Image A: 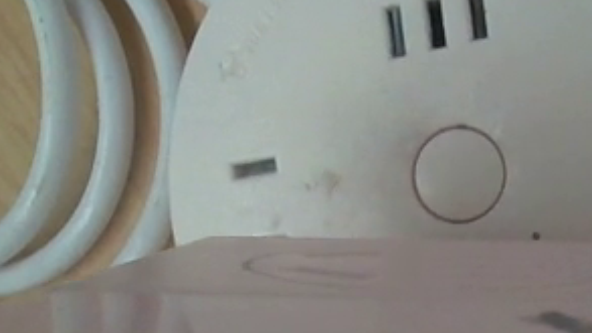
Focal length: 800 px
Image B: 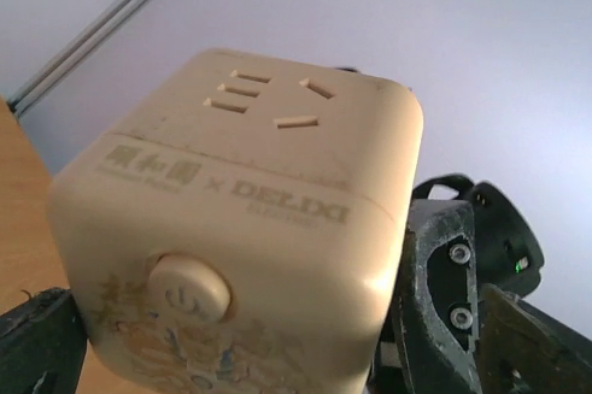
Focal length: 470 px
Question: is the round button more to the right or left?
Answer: Left.

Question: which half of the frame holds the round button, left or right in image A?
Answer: Right.

